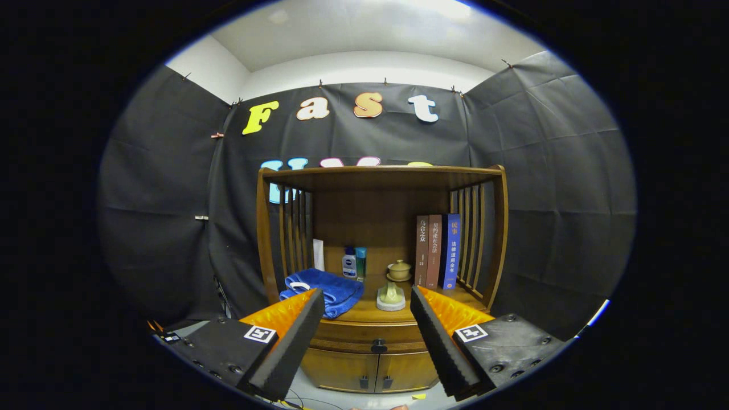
the lidded cup at (399, 270) camera range: 59 centimeters
the blue towel at (328, 289) observed depth: 43 centimeters
the spot at (229, 180) depth estimate: 102 centimeters
camera range to the spot at (328, 98): 114 centimeters
distance camera to the spot at (358, 137): 112 centimeters
the small bottle at (349, 263) depth from viewpoint: 65 centimeters
the spot at (435, 208) vs the spot at (318, 96) farther: the spot at (318, 96)
the spot at (377, 145) depth value: 112 centimeters
